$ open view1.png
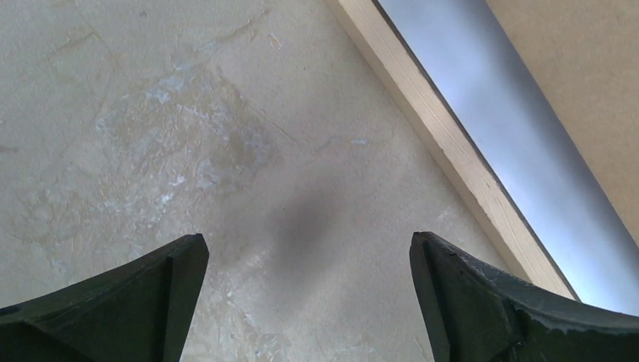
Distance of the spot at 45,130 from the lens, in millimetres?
199
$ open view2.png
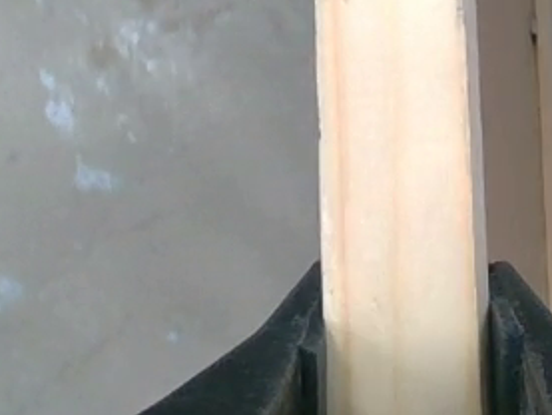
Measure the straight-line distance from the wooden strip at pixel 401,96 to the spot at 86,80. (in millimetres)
363
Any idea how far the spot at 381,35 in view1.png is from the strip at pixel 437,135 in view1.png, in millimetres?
62
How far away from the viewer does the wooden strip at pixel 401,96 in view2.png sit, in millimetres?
114
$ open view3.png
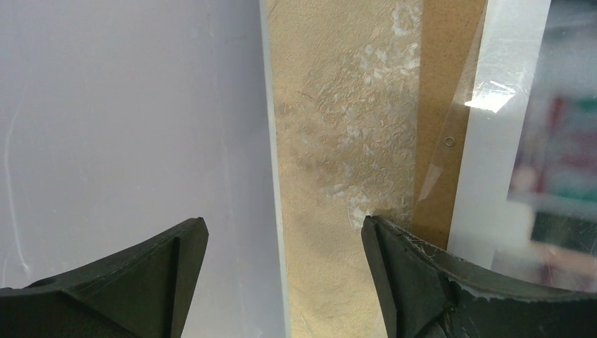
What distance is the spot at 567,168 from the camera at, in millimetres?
97
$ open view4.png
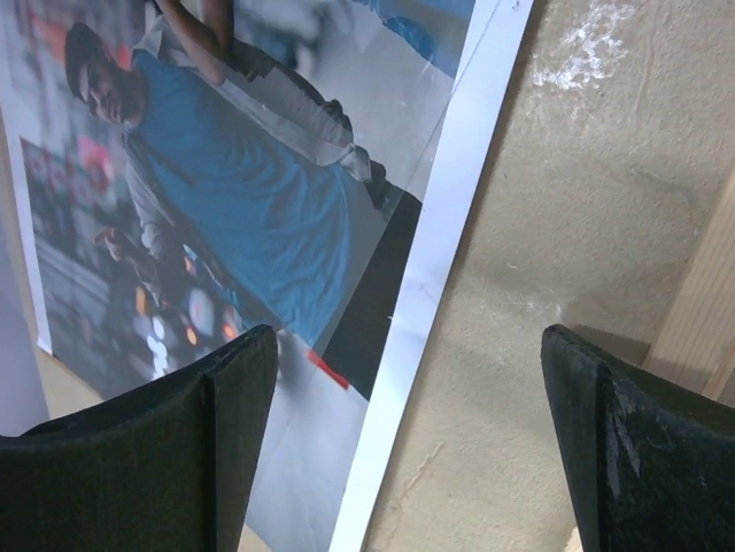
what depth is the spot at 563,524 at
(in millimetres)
172
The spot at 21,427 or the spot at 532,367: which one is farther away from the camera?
spot at 21,427
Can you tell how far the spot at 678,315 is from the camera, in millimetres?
129
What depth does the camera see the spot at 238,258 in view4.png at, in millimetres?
230
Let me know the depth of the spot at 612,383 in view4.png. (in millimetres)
93
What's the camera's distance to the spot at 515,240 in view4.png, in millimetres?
151
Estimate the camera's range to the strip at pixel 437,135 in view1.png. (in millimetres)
197
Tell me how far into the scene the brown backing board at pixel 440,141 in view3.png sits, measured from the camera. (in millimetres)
120
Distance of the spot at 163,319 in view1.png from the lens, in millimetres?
110
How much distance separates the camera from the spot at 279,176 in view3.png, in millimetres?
186
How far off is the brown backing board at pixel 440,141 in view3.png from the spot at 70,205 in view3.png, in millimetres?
176
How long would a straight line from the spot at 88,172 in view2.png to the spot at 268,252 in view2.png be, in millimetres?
98
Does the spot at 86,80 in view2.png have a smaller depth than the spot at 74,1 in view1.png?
no
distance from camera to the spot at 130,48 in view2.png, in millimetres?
455
